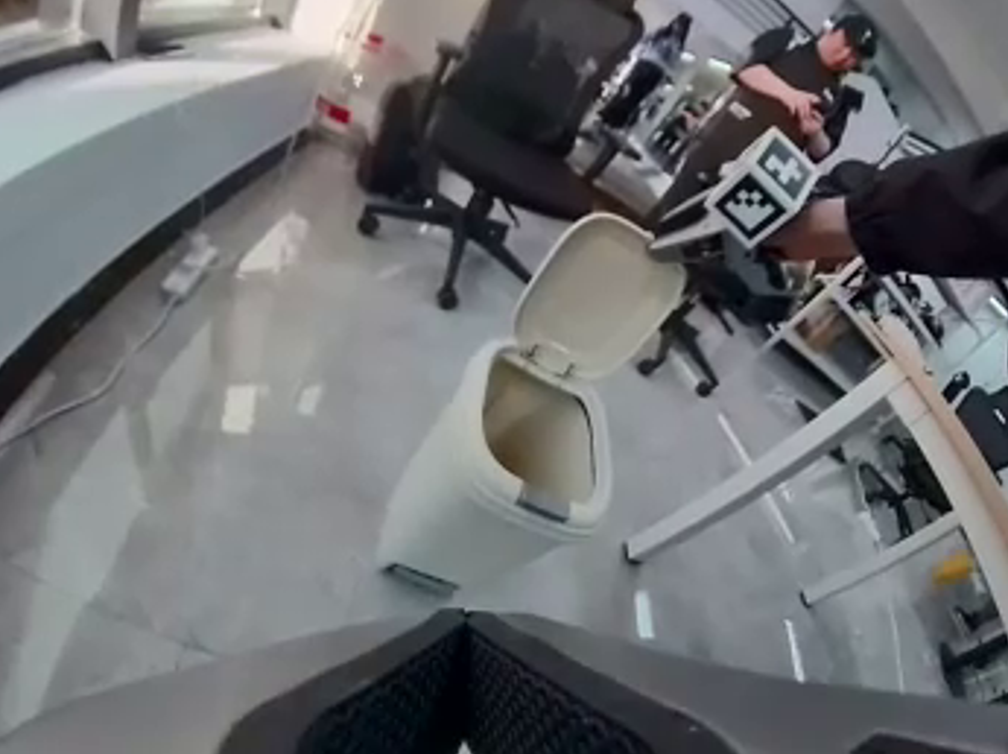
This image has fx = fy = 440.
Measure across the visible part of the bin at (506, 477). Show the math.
True span ~ 22.6 cm
Edge pixels: (465, 370), (610, 457)
Apparent span = sqrt((610 - 465)**2 + (457 - 370)**2) = 169 px
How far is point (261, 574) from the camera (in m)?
0.64
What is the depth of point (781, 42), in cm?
122.9
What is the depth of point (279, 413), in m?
0.83
